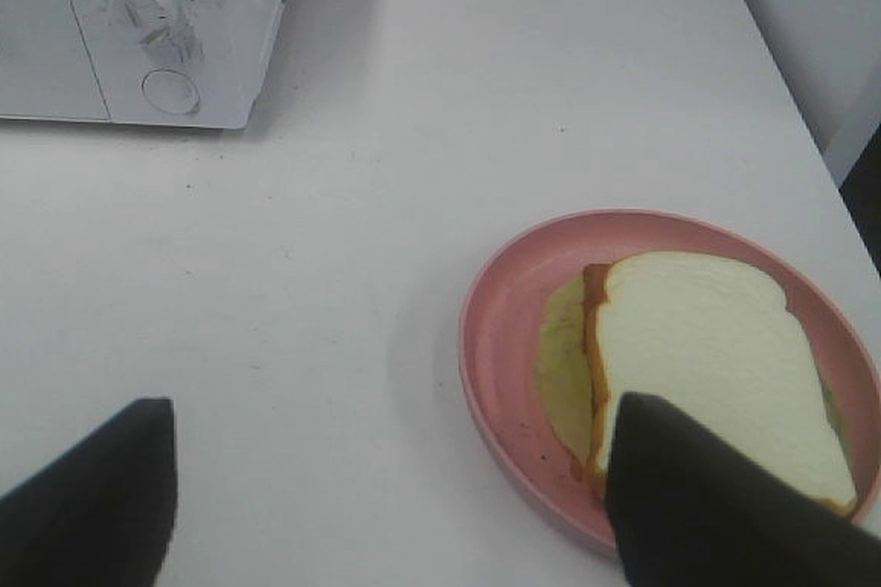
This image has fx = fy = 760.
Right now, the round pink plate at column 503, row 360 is 28.6 centimeters from the gripper tips.
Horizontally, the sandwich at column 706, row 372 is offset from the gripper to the right.
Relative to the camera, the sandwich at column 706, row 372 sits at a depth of 34.7 centimeters.
